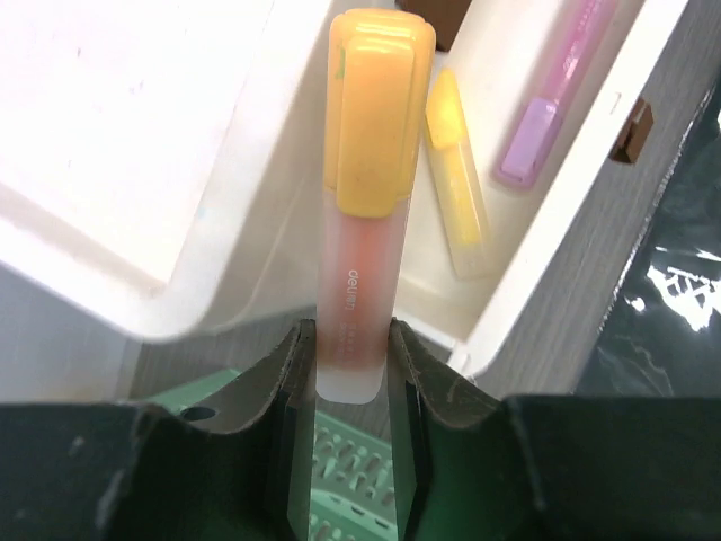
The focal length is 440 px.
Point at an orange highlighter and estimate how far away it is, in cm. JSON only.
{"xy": [381, 47], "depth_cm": 9.1}
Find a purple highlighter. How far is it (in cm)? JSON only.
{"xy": [524, 158], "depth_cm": 23.0}
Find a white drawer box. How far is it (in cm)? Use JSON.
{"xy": [241, 264], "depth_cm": 13.2}
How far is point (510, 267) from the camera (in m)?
0.190
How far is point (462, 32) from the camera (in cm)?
25.2
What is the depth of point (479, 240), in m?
0.250
